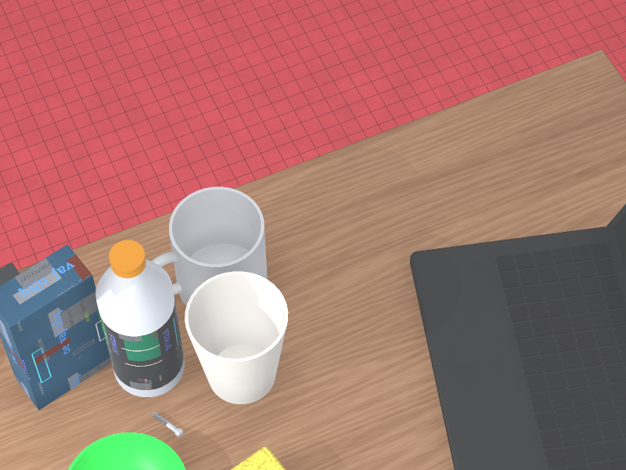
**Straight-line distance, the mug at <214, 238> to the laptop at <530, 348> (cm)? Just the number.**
33

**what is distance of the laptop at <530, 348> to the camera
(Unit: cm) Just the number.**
145

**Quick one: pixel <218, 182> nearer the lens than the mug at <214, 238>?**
No

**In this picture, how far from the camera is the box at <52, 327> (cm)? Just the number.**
134

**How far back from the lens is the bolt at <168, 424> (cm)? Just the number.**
141

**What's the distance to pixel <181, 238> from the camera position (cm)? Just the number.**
147

